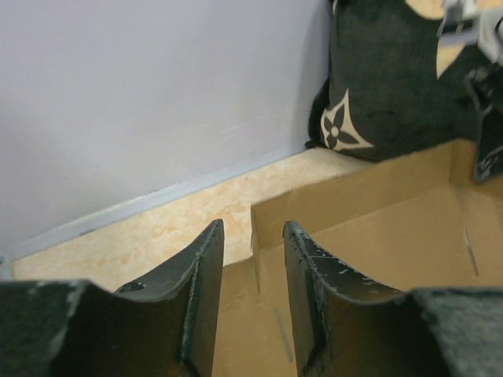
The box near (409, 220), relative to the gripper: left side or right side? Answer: Right.
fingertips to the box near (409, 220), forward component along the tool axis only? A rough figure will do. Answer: 13cm.
